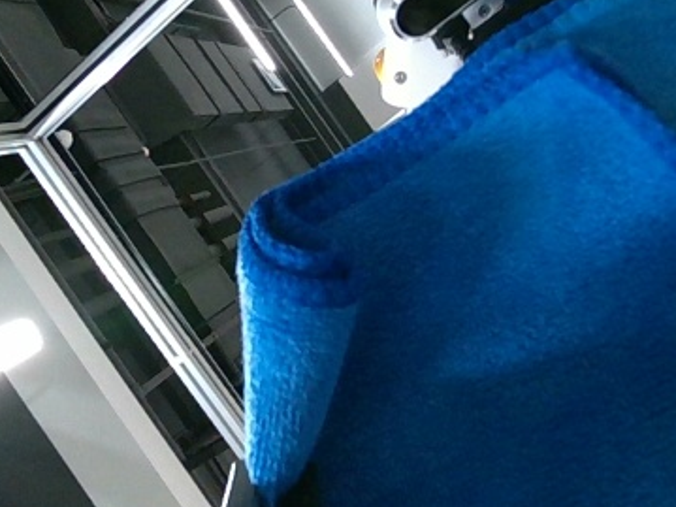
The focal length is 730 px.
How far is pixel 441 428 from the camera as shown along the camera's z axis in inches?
6.13

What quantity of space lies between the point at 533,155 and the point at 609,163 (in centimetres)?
1.6

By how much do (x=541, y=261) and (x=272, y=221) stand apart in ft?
0.19

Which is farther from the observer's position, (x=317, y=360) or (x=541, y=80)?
(x=541, y=80)

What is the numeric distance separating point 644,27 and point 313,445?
0.453 feet

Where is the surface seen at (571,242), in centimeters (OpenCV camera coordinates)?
(5.0, -0.3, 15.6)

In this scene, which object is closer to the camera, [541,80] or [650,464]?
[650,464]

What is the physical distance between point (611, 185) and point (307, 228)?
0.07m

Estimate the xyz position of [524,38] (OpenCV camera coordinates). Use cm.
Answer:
(4.5, -5.2, 17.5)

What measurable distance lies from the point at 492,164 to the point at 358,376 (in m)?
0.06

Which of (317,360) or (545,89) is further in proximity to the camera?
(545,89)

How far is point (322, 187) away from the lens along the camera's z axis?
0.16 meters

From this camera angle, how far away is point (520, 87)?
167 millimetres

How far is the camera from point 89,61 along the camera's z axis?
114.2 centimetres

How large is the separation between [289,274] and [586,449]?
0.07m

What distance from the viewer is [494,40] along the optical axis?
7.01 inches

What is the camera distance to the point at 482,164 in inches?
6.34

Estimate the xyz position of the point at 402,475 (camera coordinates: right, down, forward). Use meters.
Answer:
(0.013, 0.047, 0.155)

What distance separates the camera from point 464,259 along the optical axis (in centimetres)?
16.0

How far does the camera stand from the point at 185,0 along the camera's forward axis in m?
1.10

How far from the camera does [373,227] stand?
16.1 cm
